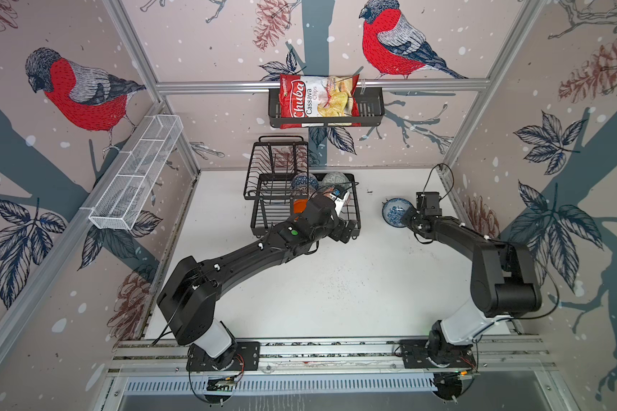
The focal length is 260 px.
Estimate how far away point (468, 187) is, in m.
1.127
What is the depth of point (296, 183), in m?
1.129
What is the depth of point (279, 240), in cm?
56.3
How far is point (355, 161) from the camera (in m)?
1.274
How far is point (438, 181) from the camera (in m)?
1.211
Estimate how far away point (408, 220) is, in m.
0.892
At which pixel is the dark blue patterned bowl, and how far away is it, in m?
(305, 182), 1.140 m
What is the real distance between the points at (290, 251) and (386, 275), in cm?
49.0
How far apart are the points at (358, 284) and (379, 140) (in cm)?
65.3
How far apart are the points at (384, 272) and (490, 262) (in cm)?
45.6
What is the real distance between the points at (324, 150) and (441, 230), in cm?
68.2
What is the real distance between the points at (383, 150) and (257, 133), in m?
0.589
